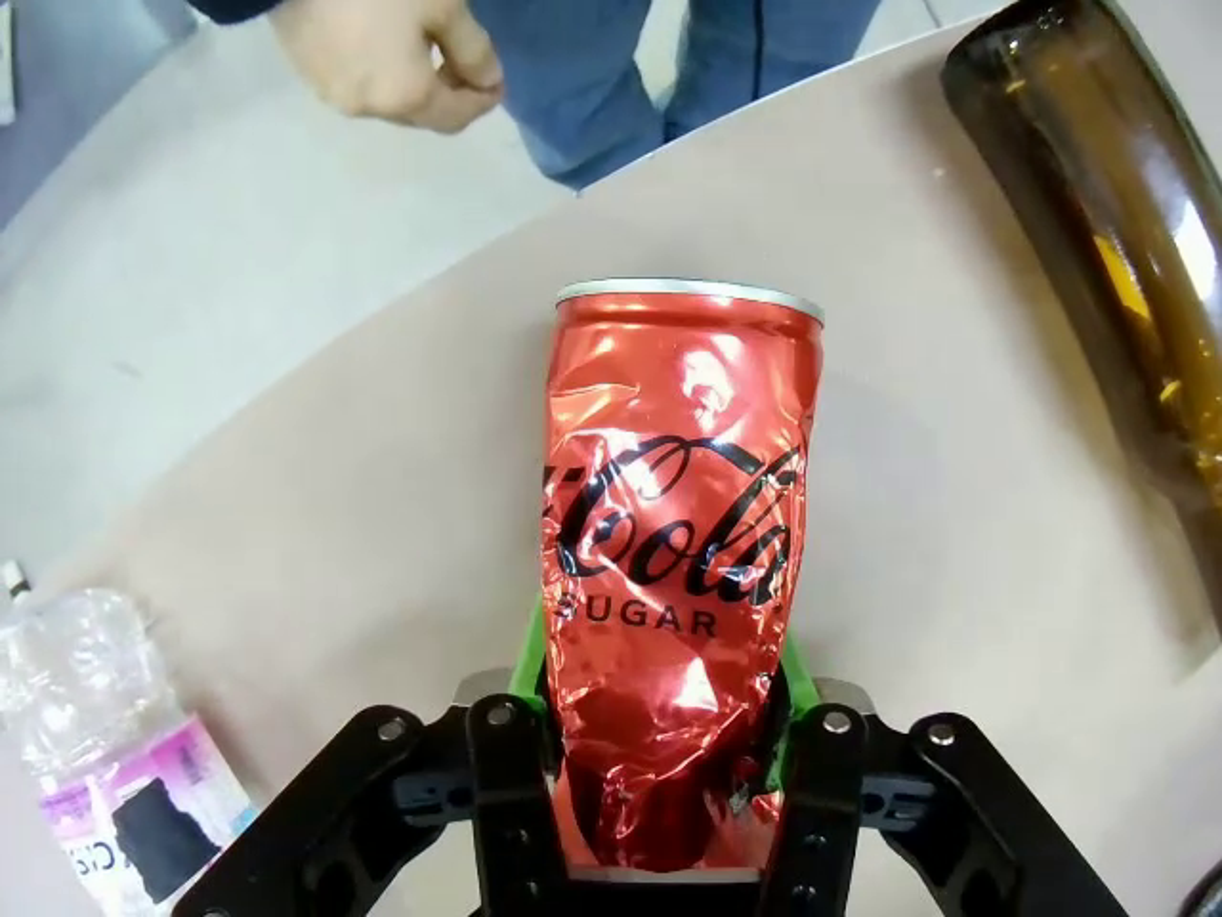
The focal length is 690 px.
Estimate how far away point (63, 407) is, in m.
1.062
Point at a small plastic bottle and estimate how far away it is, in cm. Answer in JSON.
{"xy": [142, 797], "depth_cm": 12.5}
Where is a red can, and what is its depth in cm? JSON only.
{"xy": [680, 381], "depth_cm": 10.9}
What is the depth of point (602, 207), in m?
0.154
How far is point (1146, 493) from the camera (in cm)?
15.1
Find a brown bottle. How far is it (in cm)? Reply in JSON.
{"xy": [1066, 106], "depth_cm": 10.7}
